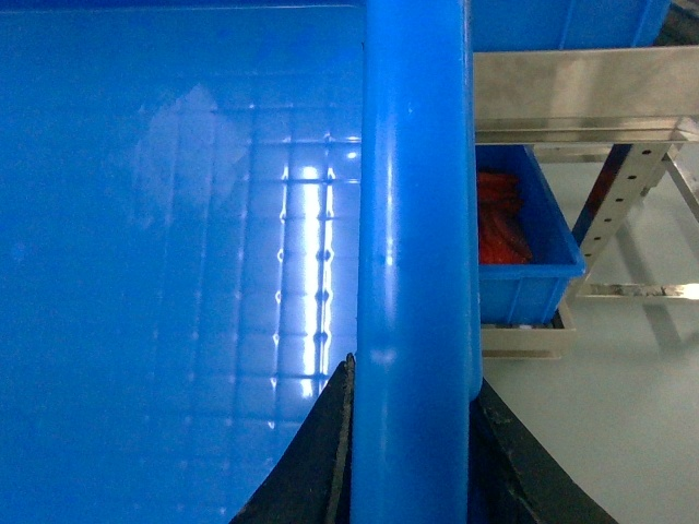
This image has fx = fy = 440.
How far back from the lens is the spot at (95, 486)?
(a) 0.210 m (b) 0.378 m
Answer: a
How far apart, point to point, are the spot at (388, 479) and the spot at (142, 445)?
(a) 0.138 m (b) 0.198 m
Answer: b
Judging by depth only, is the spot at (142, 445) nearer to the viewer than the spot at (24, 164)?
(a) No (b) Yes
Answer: b
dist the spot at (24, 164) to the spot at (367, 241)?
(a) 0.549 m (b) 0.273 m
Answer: b
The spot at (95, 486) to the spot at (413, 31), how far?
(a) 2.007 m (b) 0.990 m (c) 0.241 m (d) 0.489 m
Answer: c
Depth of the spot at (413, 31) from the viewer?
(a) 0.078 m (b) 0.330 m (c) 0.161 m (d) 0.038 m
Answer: a
